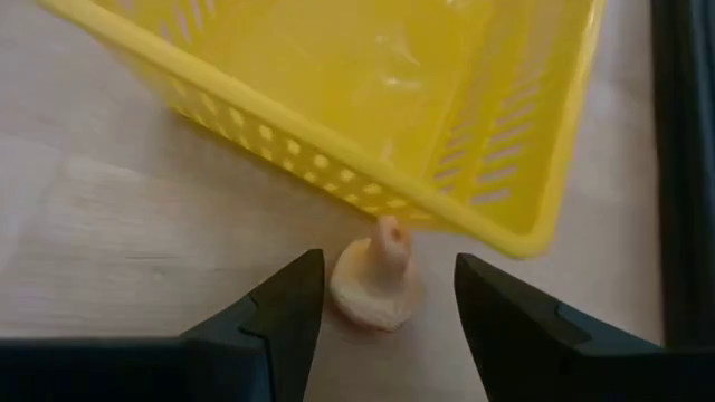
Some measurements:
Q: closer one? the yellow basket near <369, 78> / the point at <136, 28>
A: The point at <136, 28>.
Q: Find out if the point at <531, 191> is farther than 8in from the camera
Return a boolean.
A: False
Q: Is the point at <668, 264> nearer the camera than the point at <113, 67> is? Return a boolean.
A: False
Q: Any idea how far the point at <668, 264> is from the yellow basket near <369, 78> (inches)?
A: Approximately 6.3in.
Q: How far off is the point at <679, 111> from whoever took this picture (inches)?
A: Approximately 7.2in.
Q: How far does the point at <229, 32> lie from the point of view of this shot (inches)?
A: Approximately 4.9in.
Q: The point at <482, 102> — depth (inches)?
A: Approximately 5.1in.
